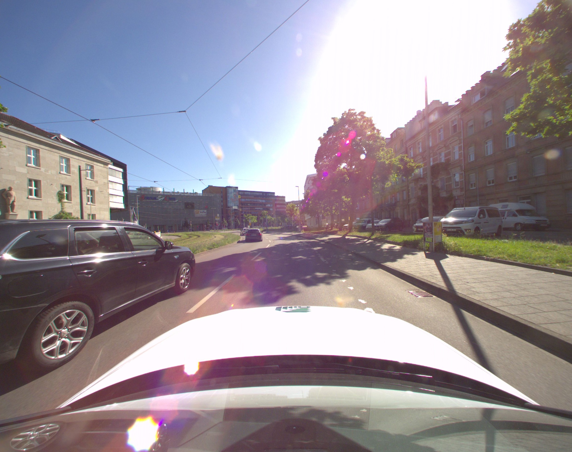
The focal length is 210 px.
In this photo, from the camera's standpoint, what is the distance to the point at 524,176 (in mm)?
21015

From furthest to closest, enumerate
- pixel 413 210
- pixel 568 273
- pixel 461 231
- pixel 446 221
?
pixel 413 210
pixel 446 221
pixel 461 231
pixel 568 273

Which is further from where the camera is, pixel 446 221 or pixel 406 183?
pixel 406 183

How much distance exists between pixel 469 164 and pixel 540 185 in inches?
337

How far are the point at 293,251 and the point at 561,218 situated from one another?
23.7 meters

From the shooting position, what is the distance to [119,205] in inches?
2492

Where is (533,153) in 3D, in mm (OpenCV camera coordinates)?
(22909, -6575, 20171)

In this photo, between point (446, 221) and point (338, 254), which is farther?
point (446, 221)

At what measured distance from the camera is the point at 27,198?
23349 millimetres

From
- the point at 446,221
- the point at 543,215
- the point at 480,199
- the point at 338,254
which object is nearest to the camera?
the point at 338,254

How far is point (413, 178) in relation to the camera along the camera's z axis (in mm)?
39598

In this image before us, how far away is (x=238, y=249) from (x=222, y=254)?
2577mm

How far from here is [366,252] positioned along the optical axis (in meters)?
10.4

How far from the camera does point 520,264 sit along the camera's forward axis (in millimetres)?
5673

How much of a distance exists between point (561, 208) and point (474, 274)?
22.9m

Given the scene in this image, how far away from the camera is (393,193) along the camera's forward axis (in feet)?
155

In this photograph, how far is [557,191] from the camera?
18.4m

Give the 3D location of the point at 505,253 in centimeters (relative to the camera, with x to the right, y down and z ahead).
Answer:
(649, 86, 645)

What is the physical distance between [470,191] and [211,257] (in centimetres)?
3209

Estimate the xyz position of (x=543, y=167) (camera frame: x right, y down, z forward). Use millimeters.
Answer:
(23181, -5131, 19589)

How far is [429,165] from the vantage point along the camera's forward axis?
29.5 ft

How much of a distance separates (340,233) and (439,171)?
1982 centimetres

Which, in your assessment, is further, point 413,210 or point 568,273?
point 413,210
